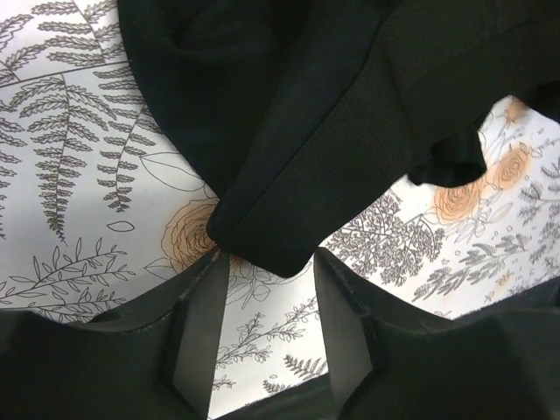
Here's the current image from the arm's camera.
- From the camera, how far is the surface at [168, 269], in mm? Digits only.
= 144
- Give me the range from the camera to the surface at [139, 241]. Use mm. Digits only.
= 135
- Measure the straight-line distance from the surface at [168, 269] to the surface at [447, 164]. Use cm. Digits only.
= 13.8
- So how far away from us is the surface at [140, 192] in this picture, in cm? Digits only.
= 12.7
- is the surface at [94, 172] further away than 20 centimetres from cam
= Nope.
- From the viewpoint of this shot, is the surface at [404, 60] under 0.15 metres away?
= Yep.
